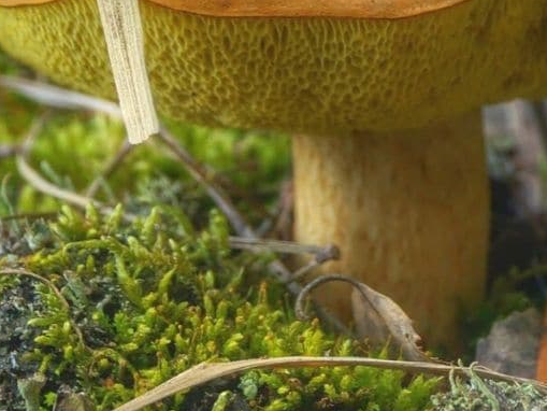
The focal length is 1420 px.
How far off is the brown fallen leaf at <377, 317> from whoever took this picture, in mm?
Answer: 148
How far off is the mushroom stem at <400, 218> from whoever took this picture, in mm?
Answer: 164
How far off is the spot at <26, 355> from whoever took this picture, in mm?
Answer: 129
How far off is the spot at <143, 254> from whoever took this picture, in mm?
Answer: 139
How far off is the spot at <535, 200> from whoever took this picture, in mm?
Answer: 193
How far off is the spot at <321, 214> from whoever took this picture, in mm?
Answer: 165
